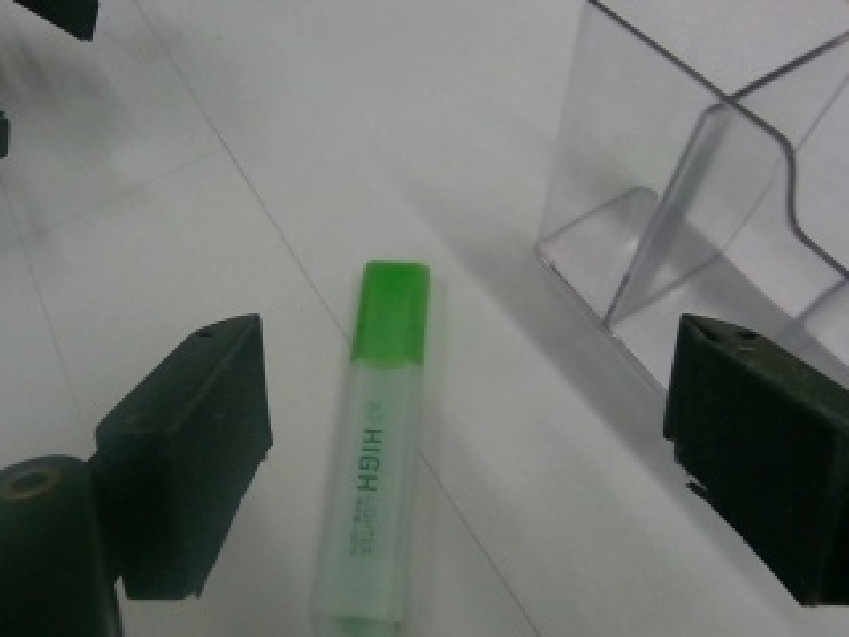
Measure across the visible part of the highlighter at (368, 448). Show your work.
Physical size: about 2.2 cm
Edge pixels: (339, 446), (413, 452)
Apparent size = sqrt((413 - 339)^2 + (452 - 446)^2) = 74 px
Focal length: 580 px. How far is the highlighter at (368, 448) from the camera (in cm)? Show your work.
Depth = focal length * physical size / apparent size = 580 * 2.2 / 74 = 17.2 cm
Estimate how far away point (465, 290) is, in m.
0.21
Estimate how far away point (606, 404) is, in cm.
18.8
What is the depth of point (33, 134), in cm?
26.5
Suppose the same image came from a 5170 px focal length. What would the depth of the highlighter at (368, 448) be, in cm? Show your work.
Depth = focal length * physical size / apparent size = 5170 * 2.2 / 74 = 153.7 cm
